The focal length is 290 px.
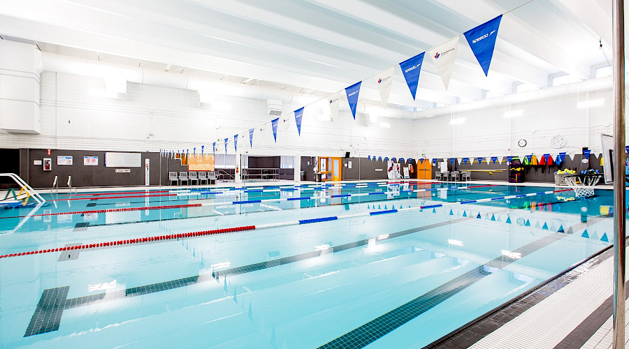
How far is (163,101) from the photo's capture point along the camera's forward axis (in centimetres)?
1451

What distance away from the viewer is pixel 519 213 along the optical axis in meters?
6.53

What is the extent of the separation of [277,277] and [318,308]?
2.47 ft

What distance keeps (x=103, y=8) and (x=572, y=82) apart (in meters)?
17.5

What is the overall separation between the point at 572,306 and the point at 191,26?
9.07 m

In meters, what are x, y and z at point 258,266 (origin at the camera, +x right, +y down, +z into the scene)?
(-0.61, 1.00, 3.18)

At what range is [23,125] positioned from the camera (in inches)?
420

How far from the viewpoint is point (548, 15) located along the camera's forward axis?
8195 mm

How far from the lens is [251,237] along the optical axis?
4.51 m

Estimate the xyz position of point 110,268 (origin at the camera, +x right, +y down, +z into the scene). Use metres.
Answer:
(-2.17, 1.00, 3.13)

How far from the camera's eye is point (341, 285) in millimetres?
2662

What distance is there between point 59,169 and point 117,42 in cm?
699

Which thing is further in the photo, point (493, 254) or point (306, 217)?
point (306, 217)

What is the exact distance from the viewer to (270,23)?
7.69m

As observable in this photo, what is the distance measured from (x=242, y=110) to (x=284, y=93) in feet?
8.70

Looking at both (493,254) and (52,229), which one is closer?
(493,254)

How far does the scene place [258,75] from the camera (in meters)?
11.8

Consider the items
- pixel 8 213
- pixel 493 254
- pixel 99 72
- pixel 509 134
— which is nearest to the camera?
pixel 493 254

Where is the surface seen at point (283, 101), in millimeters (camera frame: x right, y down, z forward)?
(-1715, -4028, 16203)

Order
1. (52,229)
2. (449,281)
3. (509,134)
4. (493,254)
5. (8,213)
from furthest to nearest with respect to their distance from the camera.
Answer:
(509,134)
(8,213)
(52,229)
(493,254)
(449,281)

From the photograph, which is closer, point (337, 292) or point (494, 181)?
point (337, 292)

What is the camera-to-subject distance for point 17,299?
92.7 inches

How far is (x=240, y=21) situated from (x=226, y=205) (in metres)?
5.14
